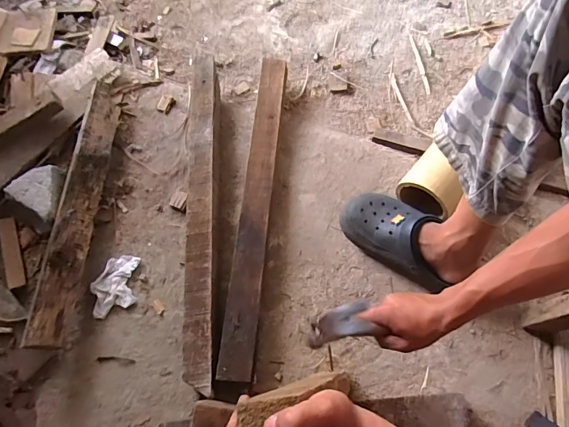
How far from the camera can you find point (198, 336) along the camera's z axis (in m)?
0.708

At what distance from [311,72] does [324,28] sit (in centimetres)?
15.5

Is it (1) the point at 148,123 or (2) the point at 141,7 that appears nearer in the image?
(1) the point at 148,123

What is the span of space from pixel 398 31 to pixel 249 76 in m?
0.414

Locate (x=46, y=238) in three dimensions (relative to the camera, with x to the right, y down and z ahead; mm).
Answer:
(-500, 52, 856)

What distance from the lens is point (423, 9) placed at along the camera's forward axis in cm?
105.5

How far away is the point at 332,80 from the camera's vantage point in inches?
38.40

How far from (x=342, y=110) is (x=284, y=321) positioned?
0.513m

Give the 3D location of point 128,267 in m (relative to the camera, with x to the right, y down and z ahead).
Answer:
(-0.316, 0.110, 0.820)

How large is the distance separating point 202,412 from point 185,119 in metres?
0.645

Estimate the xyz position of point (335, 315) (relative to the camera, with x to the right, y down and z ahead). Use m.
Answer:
(0.064, 0.127, 0.489)

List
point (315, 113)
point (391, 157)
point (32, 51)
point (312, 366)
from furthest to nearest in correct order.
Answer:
point (32, 51) → point (315, 113) → point (391, 157) → point (312, 366)

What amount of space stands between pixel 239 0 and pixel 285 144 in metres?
0.531

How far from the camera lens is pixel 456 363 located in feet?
2.229

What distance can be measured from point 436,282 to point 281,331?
0.973 ft

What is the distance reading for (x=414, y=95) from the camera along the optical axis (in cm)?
94.3

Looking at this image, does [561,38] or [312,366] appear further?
[312,366]

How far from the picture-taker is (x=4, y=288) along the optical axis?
814mm

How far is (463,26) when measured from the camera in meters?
1.006

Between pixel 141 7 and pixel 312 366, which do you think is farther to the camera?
pixel 141 7

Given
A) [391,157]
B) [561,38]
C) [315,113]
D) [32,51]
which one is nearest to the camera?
[561,38]

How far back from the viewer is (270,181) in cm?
80.9

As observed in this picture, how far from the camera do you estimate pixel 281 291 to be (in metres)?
0.763
